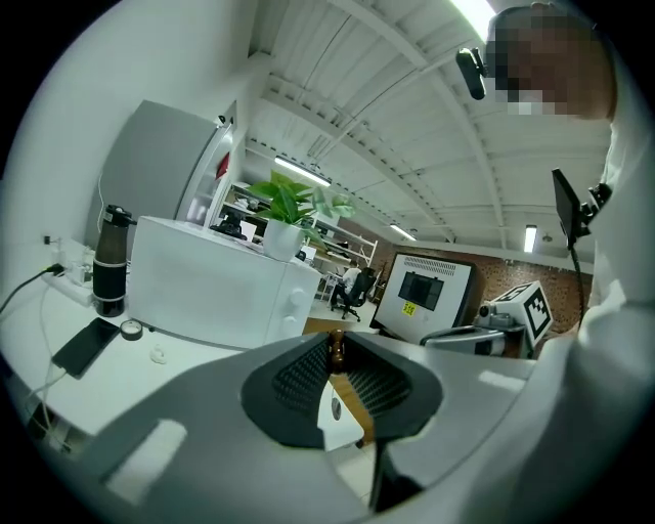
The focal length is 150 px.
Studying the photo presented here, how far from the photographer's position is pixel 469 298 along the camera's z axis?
47.2cm

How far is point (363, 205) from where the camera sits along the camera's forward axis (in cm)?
403.5

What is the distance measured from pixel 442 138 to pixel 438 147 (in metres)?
0.178

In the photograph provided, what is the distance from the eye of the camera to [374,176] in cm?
280.1

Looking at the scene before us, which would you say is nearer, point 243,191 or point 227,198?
point 227,198

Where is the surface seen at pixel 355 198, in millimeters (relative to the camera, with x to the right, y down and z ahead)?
(658, -1657, 3891)

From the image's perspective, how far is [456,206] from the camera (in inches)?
100.84

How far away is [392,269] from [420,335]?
369 millimetres

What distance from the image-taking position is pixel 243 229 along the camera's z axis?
2.355 meters

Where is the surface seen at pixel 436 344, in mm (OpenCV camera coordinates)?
(126, 100, 150)

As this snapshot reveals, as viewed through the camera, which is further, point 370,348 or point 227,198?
point 227,198

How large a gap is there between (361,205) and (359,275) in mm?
2149

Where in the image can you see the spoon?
(336, 350)

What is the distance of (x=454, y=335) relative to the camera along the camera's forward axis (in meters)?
0.156

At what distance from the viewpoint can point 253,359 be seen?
0.202ft

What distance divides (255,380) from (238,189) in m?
3.756

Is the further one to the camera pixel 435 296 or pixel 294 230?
pixel 435 296

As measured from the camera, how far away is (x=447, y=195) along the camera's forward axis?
2.415 m
